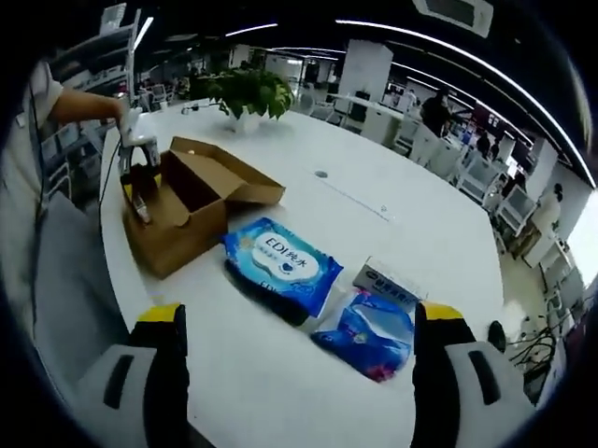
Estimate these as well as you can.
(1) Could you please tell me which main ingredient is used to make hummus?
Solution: Chickpeas.
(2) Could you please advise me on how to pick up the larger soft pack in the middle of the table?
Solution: Grip it gently across its sides, without squeezing hard enough to burst the packaging.
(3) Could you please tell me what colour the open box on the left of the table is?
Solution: It is brown.
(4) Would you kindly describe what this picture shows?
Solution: A wide-angle view of an office shows a white table with an open cardboard box, two blue soft packs, a small white box and a leafy plant, with gripper parts at the lower edges and people in the background.
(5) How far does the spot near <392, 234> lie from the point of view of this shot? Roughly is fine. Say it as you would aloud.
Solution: Forty-three centimetres.
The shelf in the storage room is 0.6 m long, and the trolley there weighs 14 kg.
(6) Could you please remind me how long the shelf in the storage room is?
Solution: The shelf in the storage room is 0.6 m long.
